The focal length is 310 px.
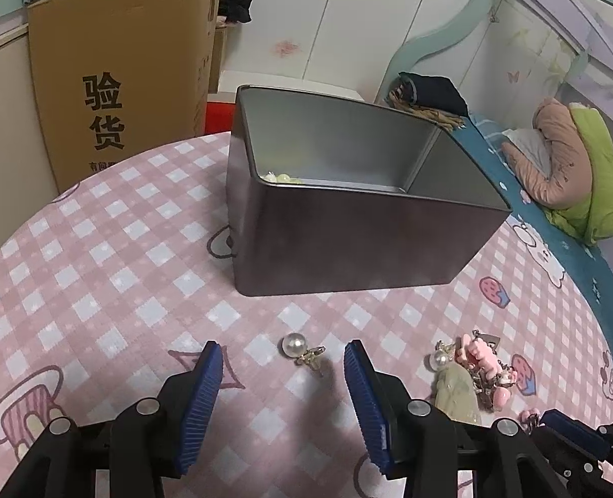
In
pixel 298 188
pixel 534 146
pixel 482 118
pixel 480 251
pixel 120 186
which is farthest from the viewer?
pixel 482 118

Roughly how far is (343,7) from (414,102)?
53.5 centimetres

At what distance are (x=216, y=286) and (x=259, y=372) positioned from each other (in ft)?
0.159

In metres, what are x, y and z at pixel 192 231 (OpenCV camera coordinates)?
(-0.065, -0.010, 0.169)

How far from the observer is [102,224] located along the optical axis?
0.156m

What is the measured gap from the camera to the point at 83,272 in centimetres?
13.3

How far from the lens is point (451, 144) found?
0.195m

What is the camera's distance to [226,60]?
1.204 meters

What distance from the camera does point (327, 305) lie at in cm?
16.1

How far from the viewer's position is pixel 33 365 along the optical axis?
0.094m

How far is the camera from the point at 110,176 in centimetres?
18.2

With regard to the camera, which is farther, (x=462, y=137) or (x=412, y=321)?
(x=462, y=137)

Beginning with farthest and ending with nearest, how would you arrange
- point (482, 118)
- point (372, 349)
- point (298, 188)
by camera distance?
point (482, 118)
point (372, 349)
point (298, 188)

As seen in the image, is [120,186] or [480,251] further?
[480,251]

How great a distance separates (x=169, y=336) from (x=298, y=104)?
0.147 m

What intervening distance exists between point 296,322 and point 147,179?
137 millimetres

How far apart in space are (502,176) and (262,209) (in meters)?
1.411

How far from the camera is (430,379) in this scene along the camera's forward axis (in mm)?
146

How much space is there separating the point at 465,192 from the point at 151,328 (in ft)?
0.654

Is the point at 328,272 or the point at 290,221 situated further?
the point at 328,272

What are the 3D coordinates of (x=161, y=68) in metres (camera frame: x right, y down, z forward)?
(-0.321, -0.420, 0.570)

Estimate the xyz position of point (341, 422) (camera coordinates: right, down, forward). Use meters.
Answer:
(0.017, 0.076, 0.121)

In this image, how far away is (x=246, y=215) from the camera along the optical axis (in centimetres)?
11.7
